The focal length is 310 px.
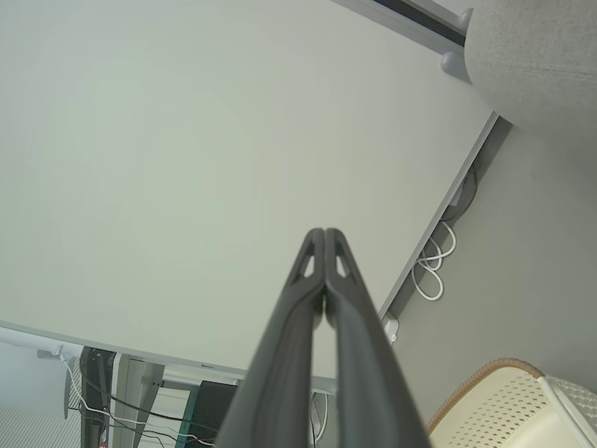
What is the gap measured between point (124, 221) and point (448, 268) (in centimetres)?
78.1

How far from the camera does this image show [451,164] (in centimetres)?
67.6

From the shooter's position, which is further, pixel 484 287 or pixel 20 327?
pixel 20 327

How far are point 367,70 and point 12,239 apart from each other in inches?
34.09

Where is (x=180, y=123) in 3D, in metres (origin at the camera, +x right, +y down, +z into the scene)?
(-0.234, -0.199, 0.622)

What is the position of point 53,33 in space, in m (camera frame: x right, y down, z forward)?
(-0.431, -0.336, 0.548)

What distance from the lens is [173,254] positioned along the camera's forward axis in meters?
0.76

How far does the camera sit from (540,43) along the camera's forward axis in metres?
0.22

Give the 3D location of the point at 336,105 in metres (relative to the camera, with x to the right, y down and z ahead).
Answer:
(0.076, -0.241, 0.613)

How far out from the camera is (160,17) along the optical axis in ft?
1.77

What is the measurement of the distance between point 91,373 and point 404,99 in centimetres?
109.5

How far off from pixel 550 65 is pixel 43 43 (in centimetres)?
75.9

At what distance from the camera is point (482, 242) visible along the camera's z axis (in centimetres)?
65.7

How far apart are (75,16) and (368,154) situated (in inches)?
23.23

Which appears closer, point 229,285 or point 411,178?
point 411,178

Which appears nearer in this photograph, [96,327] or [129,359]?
[96,327]

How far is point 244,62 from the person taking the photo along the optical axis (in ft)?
1.89

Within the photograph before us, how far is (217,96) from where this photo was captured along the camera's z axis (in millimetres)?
602

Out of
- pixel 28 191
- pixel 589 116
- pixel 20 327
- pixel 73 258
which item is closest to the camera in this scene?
pixel 589 116

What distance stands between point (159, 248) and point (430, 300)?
68.6 cm

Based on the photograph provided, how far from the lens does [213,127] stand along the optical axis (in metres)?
0.63

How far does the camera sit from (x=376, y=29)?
1.817 feet

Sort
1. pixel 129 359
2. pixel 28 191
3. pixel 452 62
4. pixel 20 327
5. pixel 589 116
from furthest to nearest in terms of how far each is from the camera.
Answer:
pixel 129 359 → pixel 20 327 → pixel 28 191 → pixel 452 62 → pixel 589 116
